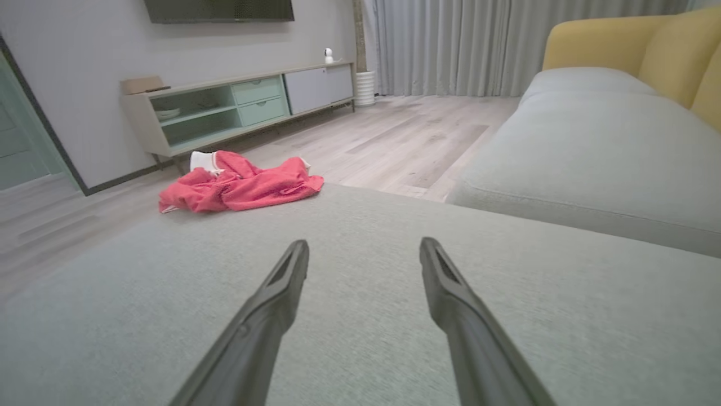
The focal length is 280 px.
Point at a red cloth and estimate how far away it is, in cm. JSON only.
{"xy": [246, 188], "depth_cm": 45.7}
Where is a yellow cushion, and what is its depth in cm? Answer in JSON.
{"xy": [659, 74], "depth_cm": 131.6}
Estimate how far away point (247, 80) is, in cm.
196.1
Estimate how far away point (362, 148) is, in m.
1.918
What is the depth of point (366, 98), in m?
3.239
